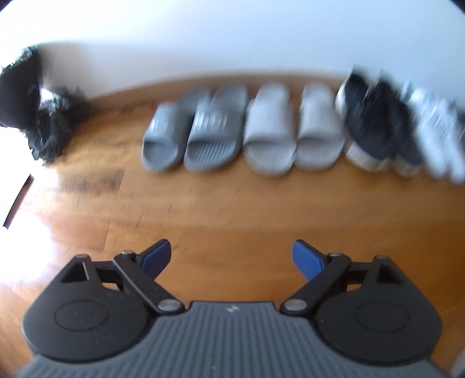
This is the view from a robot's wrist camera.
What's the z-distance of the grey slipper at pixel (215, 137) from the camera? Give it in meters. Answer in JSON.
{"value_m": 0.407}
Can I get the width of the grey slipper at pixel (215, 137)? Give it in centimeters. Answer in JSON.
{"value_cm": 10.1}
